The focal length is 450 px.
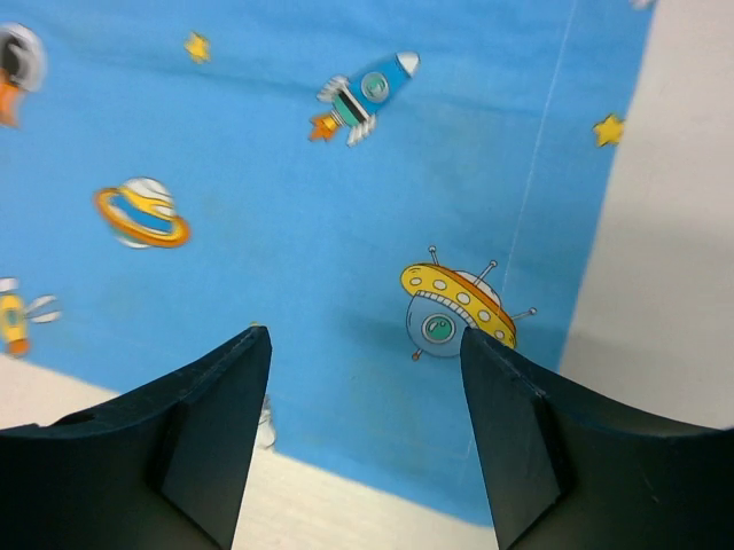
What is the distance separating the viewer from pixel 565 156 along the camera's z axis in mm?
185

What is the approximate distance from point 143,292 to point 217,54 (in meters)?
0.13

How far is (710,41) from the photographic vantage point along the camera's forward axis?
0.17 metres

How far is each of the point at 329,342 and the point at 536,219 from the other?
108 millimetres

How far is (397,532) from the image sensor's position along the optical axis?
0.21 m

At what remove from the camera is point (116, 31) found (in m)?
0.23

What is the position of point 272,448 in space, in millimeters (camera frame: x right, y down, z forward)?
(-46, 88, 227)

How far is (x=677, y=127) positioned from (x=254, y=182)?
0.596ft

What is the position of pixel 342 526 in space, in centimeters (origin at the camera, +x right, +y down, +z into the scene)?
(-1.0, 12.5, 22.0)

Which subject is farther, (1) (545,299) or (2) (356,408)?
(2) (356,408)

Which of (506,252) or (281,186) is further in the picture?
(281,186)

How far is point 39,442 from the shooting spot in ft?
0.16

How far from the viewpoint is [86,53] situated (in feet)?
0.78

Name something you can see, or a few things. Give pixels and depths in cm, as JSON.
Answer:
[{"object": "mat", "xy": [288, 206], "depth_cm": 21.5}]

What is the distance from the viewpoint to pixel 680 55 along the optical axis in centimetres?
17.3

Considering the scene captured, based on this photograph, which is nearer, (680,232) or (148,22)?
(680,232)

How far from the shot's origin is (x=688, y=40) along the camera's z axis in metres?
0.17

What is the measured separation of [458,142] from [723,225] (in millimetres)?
108
